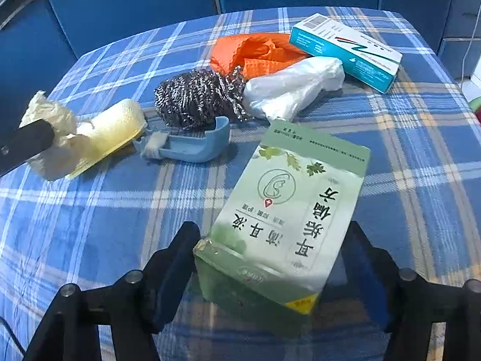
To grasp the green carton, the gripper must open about 0.05 metres.
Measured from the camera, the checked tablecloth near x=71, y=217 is 0.15 metres away.
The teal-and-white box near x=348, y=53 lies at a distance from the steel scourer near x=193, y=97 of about 0.12 metres.
